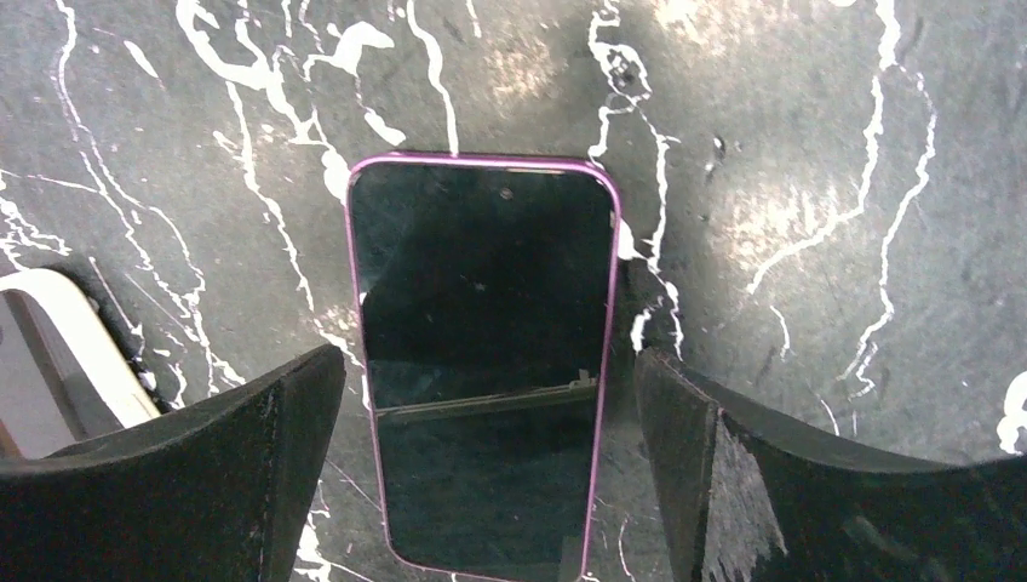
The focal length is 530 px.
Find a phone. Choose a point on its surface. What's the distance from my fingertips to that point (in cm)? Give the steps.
Where the fingertips would meet: pixel (486, 358), depth ≈ 14.9 cm
Phone: pixel (482, 233), depth ≈ 13.7 cm
Forward = object depth − fingertip depth = 13.7 − 14.9 = -1.2 cm
Right of the fingertips ≈ 0.0 cm
Down from the fingertips ≈ -3.4 cm
Straight-line distance = √(forward² + right² + down²) = √((-1.2)² + 0.0² + (-3.4)²) = 3.6 cm
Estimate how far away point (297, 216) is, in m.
0.15
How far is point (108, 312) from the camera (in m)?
0.17
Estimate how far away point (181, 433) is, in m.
0.08
